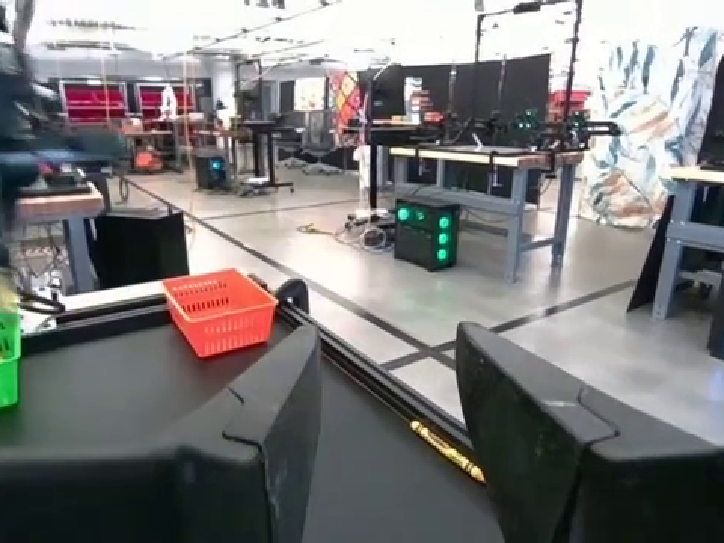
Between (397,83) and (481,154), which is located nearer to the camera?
(481,154)

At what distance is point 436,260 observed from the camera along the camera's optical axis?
344.3 centimetres

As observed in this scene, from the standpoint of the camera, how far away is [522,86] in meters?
3.440

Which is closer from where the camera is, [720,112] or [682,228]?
[682,228]

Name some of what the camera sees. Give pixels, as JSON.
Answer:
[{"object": "orange tray", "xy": [219, 308]}]

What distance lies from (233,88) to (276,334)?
16.454ft

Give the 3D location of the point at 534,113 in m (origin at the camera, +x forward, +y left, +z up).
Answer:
(3.401, -1.192, 1.092)

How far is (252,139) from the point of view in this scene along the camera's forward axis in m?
5.281

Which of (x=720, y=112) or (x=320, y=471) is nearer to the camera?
(x=320, y=471)

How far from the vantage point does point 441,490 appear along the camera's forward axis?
372mm

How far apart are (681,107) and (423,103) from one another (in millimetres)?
1988

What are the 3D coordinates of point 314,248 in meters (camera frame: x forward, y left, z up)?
(3.974, 0.392, 0.192)

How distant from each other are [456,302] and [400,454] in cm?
254.6

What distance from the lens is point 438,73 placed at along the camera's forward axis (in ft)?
11.765

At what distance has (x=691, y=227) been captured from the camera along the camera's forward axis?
99.11 inches

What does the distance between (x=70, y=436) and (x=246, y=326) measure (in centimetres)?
21.8

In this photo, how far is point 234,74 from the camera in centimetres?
499.3

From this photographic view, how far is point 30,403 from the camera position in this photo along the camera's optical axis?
18.88 inches
